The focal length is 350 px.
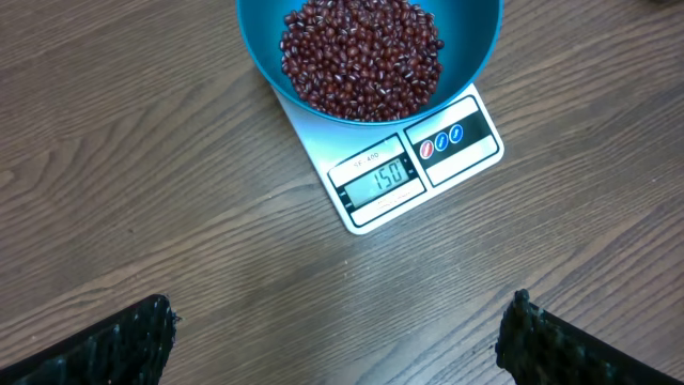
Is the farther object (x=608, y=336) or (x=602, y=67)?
(x=602, y=67)

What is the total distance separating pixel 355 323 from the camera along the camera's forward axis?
0.297m

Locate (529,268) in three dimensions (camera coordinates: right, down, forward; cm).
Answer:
(16.4, 6.6, 30.3)

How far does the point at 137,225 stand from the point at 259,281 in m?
0.119

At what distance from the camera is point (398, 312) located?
0.298 metres

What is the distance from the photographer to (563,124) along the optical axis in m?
0.315

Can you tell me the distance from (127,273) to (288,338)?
150 millimetres

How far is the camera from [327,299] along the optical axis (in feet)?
0.978

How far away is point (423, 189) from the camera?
0.293 metres

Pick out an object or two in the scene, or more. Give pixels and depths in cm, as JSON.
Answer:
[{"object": "bowl", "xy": [260, 48], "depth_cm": 23.2}]

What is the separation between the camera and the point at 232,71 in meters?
0.317

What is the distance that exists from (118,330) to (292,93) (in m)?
0.212

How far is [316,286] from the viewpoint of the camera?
0.981 feet

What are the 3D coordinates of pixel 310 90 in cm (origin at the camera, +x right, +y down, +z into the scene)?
(-2.4, -7.7, 26.1)

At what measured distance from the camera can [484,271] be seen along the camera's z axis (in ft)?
0.991

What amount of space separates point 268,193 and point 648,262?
342mm
